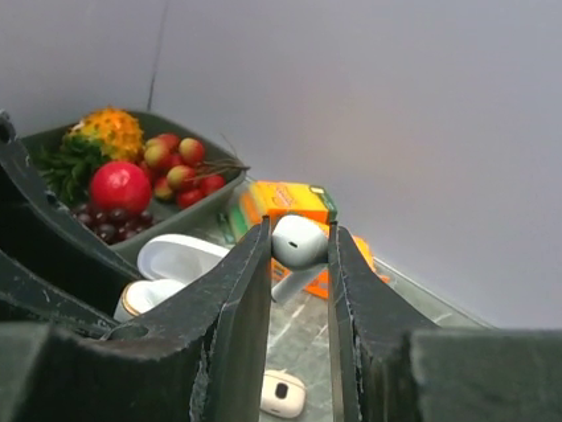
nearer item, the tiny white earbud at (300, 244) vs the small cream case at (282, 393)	the tiny white earbud
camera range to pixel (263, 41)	83.8cm
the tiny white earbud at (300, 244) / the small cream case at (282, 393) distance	43.7cm
